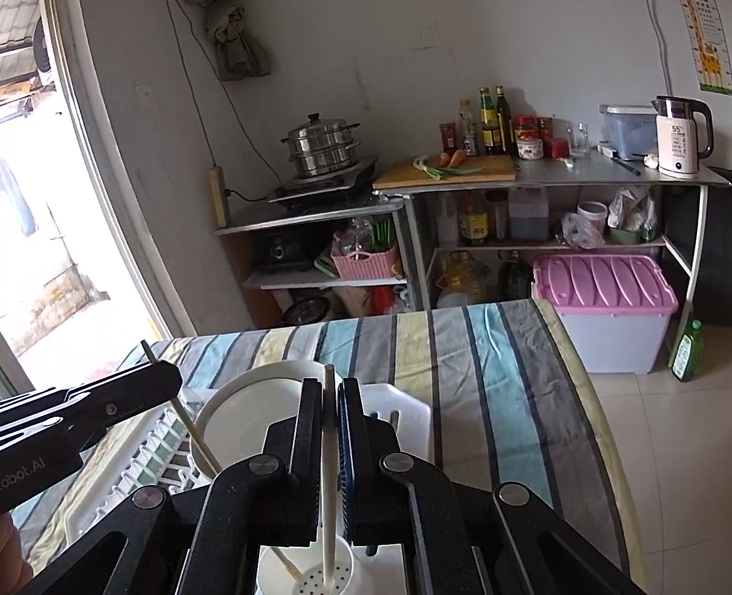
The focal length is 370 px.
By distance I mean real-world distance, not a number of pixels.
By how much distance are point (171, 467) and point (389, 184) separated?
0.96 metres

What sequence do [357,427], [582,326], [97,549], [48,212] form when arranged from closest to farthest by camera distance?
[97,549] → [357,427] → [582,326] → [48,212]

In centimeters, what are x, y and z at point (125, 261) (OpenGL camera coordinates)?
(-83.9, 12.9, -110.8)

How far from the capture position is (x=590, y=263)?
1.24m

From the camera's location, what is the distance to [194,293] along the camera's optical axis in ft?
4.14

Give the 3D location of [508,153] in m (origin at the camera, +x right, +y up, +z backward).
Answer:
(0.552, 0.539, -1.269)

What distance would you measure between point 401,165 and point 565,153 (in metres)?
0.62

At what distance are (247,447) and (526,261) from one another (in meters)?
1.39

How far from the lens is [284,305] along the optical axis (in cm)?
167.5

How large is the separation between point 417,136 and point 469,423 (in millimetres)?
1308

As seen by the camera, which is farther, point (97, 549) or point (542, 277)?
point (542, 277)

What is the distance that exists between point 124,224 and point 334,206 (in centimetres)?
72.1

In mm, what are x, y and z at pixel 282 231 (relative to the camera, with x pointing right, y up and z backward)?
(-330, 263, -1439)

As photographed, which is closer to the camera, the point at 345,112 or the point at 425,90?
the point at 425,90

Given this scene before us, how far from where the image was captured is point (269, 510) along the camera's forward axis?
2.61 inches

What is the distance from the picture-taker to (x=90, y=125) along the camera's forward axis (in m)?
0.87

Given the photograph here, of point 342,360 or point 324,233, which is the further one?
point 324,233

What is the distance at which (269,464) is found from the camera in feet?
0.25

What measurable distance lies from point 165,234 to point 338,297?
80.4 cm

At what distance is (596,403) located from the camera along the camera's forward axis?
325mm

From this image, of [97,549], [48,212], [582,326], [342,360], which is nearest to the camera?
[97,549]

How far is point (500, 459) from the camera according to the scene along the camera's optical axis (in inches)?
12.10

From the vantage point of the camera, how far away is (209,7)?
3.799ft
